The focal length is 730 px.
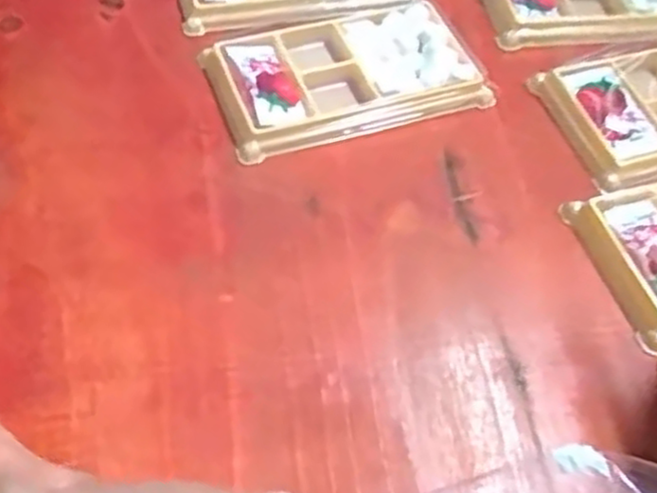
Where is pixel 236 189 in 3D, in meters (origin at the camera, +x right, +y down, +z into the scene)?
(-0.044, -0.027, 0.348)

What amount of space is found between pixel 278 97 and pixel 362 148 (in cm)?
4.9

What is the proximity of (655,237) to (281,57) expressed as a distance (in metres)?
0.20

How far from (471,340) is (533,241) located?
0.07m

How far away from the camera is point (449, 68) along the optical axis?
0.39 m

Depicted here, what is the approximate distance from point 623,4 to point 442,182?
183 millimetres

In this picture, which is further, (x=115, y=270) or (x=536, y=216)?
(x=536, y=216)

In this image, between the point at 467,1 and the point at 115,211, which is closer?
the point at 115,211

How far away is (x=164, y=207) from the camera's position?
336 mm

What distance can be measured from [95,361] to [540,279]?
0.646ft

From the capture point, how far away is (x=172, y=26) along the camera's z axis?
16.15 inches

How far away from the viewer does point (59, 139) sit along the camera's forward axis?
1.152ft

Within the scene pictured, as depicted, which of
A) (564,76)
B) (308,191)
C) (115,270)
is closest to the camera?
(115,270)

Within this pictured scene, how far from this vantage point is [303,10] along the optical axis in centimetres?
41.7

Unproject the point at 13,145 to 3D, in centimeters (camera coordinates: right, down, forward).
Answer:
(-15.3, -4.9, 34.6)

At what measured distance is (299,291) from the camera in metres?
0.32

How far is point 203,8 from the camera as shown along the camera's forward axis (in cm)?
40.1

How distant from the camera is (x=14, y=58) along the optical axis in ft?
1.25

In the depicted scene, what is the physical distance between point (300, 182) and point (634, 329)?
164 millimetres

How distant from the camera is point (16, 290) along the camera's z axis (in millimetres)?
301

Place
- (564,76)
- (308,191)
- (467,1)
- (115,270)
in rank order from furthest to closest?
(467,1)
(564,76)
(308,191)
(115,270)

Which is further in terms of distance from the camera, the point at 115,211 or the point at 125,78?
the point at 125,78

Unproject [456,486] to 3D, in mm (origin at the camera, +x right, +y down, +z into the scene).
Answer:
(48, 91, 276)
